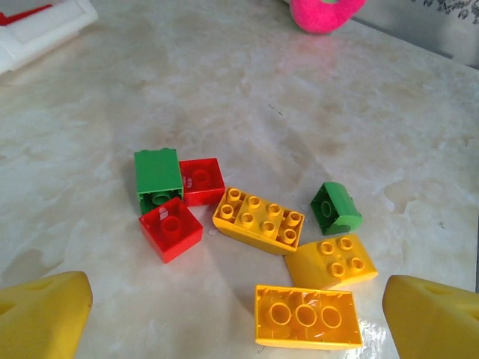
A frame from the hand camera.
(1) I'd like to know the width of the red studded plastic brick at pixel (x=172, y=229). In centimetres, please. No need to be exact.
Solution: 3 centimetres
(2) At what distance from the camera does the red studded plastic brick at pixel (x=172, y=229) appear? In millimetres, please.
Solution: 199 millimetres
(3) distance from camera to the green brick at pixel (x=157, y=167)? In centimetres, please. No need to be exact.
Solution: 21 centimetres
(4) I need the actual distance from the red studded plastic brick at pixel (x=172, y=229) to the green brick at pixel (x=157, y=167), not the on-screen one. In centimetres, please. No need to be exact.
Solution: 5 centimetres
